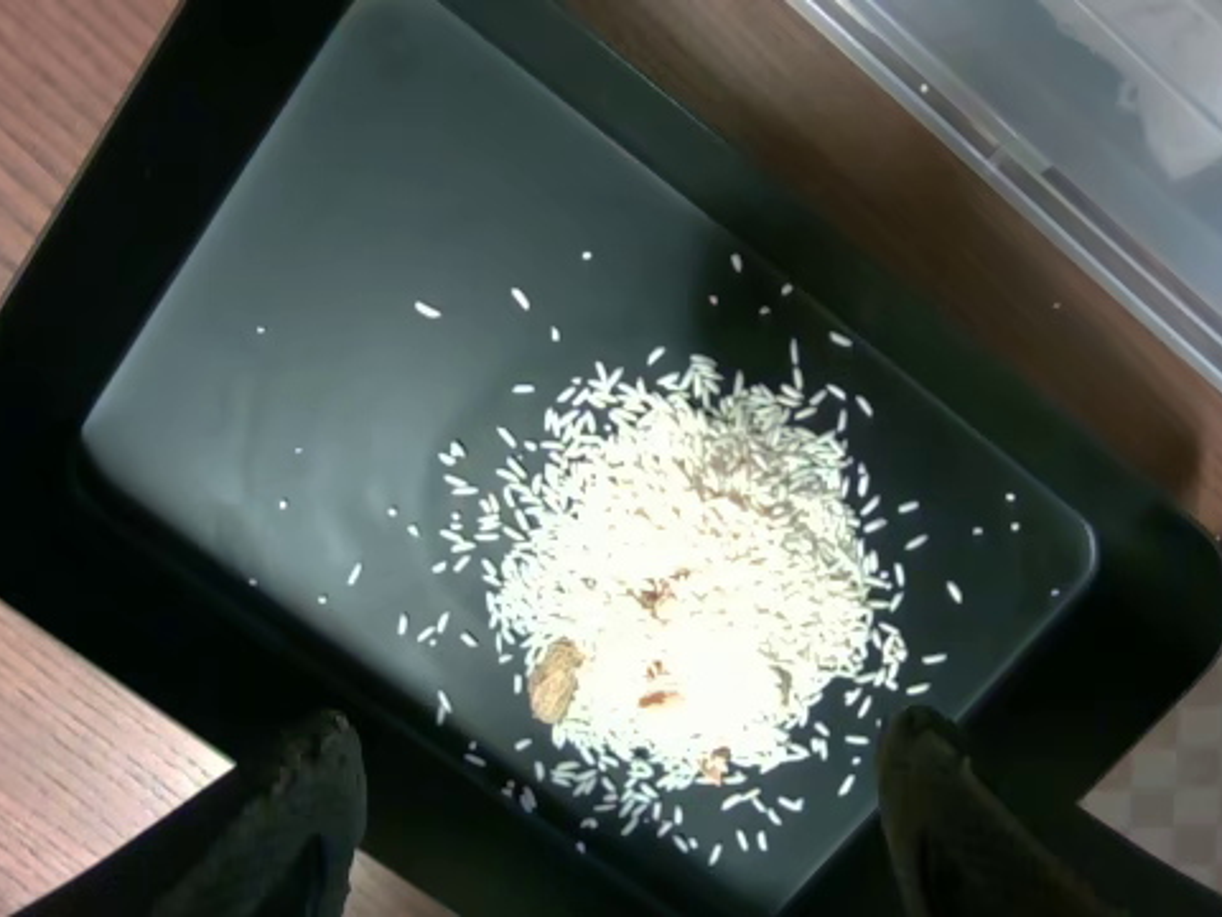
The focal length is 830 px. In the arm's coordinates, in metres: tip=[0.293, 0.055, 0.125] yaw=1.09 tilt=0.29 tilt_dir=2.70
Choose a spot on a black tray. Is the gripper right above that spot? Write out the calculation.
Black tray: pixel (434, 187)
Spot straight below the gripper: (614, 506)
Gap right in the image ~ -0.048 m
Gap up in the image ~ 0.083 m
Image right, in the arm's axes = (cos(yaw), sin(yaw)) = (cos(1.09), sin(1.09)) = (0.462, 0.887)
Image up, in the arm's axes = (-sin(yaw), cos(yaw)) = (-0.887, 0.462)
Move = gap right * image right + gap up * image up = -0.048 * (0.462, 0.887) + 0.083 * (-0.887, 0.462) = (-0.096, -0.004) m
New position = tip + move = (0.293, 0.055) + (-0.096, -0.004) = (0.197, 0.051) m
Distance to move = sqrt((-0.096)**2 + (-0.004)**2) = 0.096 m
Lined up (within 0.02 m)? 0.096 >= 0.02, so no
